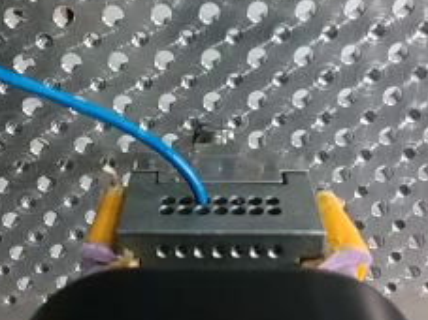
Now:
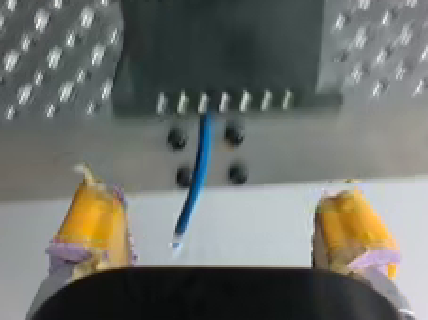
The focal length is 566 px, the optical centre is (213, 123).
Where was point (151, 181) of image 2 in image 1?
out of view
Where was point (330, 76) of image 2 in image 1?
hidden
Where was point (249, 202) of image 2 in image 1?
out of view
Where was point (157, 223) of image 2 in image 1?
out of view
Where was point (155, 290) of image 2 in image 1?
on the gripper
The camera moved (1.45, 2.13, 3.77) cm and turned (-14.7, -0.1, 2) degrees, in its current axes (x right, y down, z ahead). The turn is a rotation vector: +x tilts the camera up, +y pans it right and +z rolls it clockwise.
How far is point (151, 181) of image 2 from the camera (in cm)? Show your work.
Match in image 1: out of view, so can't triangulate
Estimated depth ~ 31.5 cm
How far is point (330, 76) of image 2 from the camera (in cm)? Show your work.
Match in image 1: hidden, so can't triangulate
Estimated depth ~ 26.8 cm
